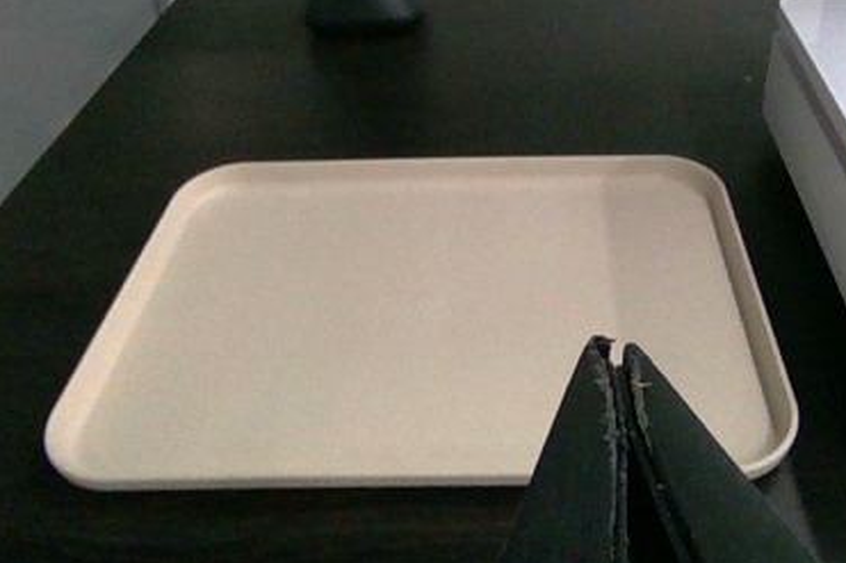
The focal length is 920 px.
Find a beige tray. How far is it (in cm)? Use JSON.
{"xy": [361, 320], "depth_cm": 43.4}
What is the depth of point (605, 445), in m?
0.081
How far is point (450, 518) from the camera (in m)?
0.345
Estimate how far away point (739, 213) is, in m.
0.495
